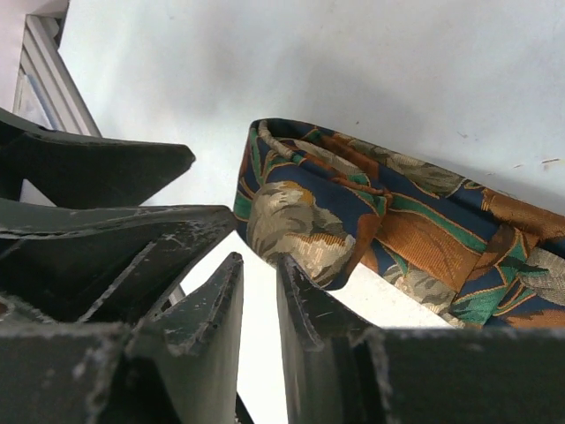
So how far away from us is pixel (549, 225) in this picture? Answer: 5.6 in
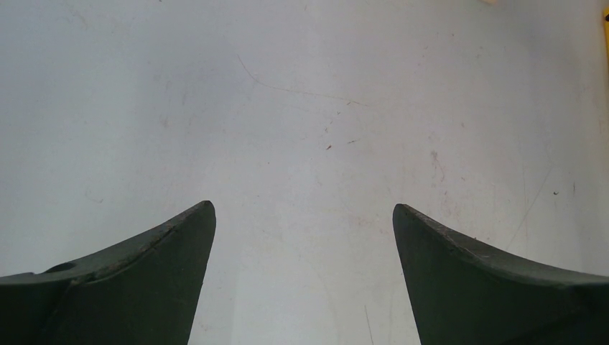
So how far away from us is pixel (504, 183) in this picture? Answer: 17.6 in
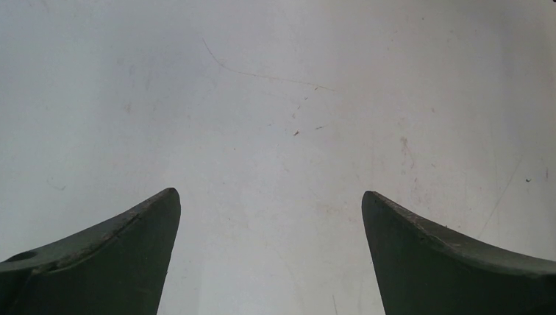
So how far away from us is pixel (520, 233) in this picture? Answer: 18.4 in
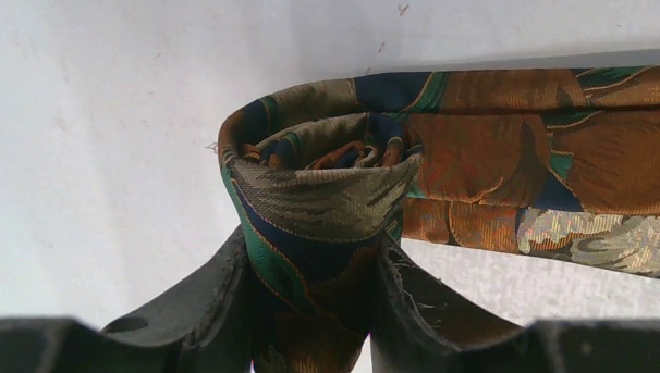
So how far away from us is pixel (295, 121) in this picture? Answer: 6.1 in
